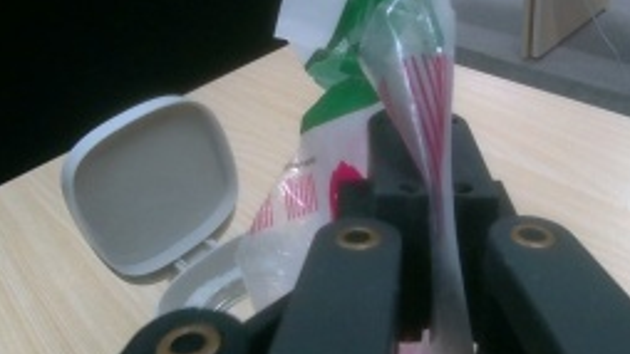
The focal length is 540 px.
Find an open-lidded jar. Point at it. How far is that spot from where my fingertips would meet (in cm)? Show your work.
Where the fingertips would meet: at (403, 142), depth ≈ 11.2 cm
Open-lidded jar: at (152, 186), depth ≈ 24.3 cm
Forward = object depth - fingertip depth = 24.3 - 11.2 = 13.1 cm
Right of the fingertips ≈ -10.3 cm
Down from the fingertips ≈ 2.8 cm
Distance = √(forward² + right² + down²) = √(13.1² + (-10.3)² + 2.8²) = 16.9 cm
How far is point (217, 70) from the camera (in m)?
0.69
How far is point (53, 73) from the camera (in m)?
0.56
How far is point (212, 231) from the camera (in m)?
0.27
